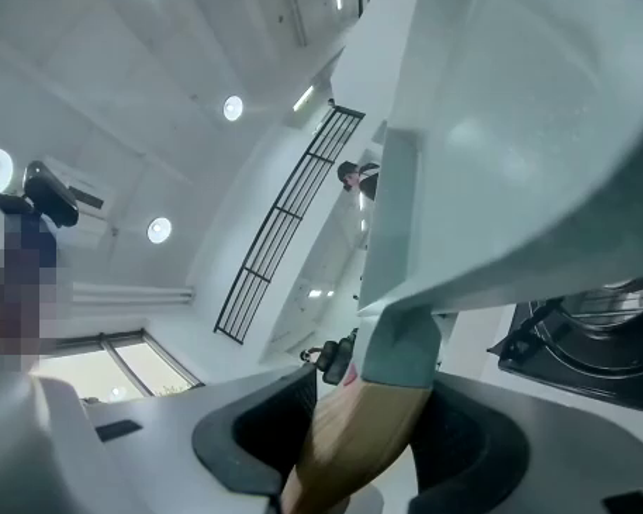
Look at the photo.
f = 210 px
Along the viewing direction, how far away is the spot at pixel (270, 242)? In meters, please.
4.16 metres.
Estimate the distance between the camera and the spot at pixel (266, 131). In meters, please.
4.88 metres.
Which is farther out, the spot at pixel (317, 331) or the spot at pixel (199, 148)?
The spot at pixel (317, 331).
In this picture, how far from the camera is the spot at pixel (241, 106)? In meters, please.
3.64 metres.
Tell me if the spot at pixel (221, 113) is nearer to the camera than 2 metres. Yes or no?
No.
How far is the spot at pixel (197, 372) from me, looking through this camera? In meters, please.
2.84 metres.
